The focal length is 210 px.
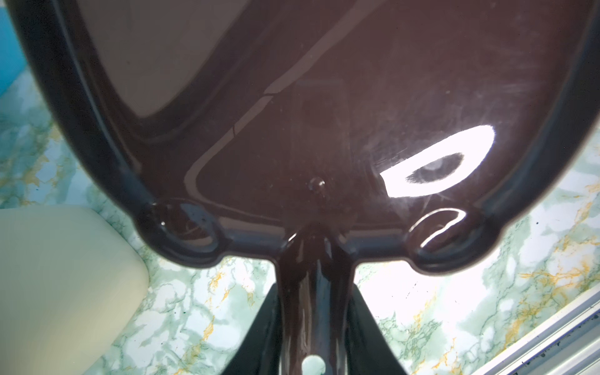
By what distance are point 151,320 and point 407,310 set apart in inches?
13.95

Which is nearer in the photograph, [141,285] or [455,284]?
[455,284]

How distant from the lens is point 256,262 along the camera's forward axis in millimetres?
281

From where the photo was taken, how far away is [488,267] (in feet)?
0.826

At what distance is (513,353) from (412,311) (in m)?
0.124

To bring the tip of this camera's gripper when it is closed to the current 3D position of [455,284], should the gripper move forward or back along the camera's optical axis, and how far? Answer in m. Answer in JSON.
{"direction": "forward", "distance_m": 0.162}

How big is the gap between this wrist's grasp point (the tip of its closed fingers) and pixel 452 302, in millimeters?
255

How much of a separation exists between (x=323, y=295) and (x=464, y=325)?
28.9cm

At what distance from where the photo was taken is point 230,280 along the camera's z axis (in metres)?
0.286

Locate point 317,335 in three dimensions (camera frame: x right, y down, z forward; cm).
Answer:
(0.2, 4.6, 6.5)

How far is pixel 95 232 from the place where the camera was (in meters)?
0.277

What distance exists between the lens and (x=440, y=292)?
0.258 m

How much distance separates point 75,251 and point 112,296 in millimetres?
65

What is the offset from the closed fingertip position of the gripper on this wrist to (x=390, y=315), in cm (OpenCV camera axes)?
(9.9, 11.5, 17.1)

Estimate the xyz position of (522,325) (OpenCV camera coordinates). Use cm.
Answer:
(24.9, 16.8, 25.0)

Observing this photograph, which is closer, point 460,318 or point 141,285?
point 460,318

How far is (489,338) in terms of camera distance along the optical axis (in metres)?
0.254

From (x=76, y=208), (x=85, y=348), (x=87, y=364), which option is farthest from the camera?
(x=76, y=208)

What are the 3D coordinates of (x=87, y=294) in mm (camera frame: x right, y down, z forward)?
(-244, 122, 229)

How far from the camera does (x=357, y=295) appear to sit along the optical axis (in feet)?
0.233

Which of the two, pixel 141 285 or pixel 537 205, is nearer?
pixel 537 205

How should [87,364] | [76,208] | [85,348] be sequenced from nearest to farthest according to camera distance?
[85,348] → [87,364] → [76,208]

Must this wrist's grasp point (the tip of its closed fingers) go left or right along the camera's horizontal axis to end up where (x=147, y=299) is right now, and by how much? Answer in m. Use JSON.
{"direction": "left", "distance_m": 0.236}

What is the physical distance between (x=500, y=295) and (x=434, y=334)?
9.0 centimetres

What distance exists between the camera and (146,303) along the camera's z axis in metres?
0.302

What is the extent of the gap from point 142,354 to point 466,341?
438mm

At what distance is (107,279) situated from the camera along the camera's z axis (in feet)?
0.823
